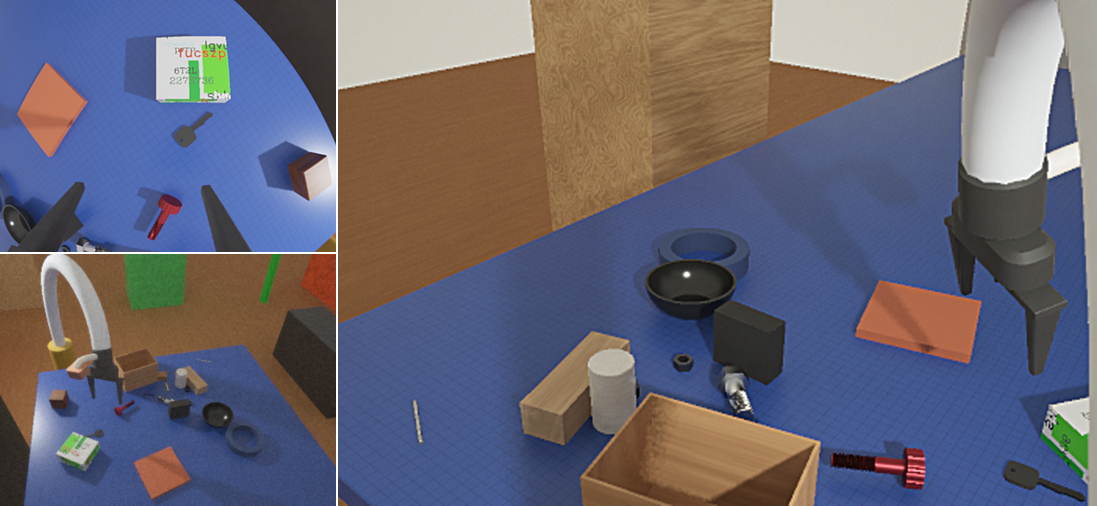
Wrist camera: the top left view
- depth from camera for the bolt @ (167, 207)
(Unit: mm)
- Roughly 204 mm.
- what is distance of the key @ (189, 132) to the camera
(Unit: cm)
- 22.7 cm from the camera.
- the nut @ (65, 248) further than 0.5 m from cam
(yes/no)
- No.
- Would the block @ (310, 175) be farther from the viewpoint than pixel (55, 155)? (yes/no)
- No.
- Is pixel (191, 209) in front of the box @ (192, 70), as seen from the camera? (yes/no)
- No.
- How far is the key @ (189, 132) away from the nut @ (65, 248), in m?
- Around 0.293 m.
